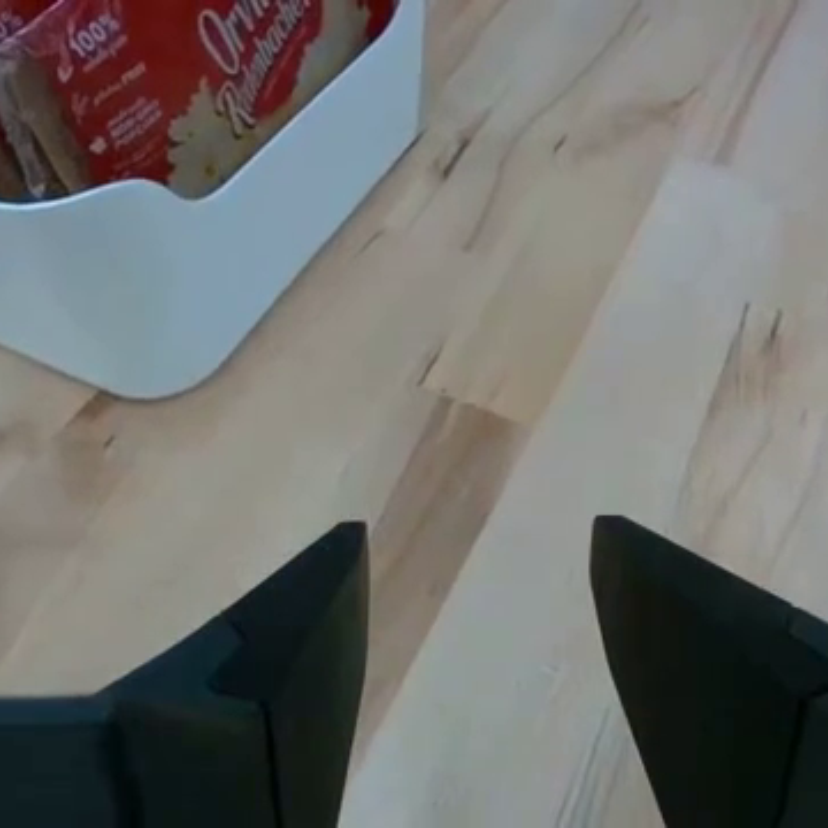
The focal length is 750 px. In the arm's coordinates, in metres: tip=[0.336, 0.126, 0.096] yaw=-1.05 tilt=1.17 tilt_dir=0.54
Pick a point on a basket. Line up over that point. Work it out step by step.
Basket: pixel (198, 277)
Spot straight below the gripper: (473, 755)
Gap right in the picture ≈ -0.070 m
Gap up in the picture ≈ 0.111 m
Picture right, in the arm's axes = (cos(yaw), sin(yaw)) = (cos(-1.05), sin(-1.05)) = (0.498, -0.867)
Picture up, in the arm's axes = (-sin(yaw), cos(yaw)) = (0.867, 0.498)
Move = gap right × picture right + gap up × picture up = -0.070 × (0.498, -0.867) + 0.111 × (0.867, 0.498) = (0.061, 0.116) m
Goal = tip + move = (0.336, 0.126) + (0.061, 0.116) = (0.397, 0.242) m
Length of the move = √(0.061² + 0.116²) = 0.131 m
Lined up to begin with (within 0.02 m)? 0.131 ≥ 0.02, so no
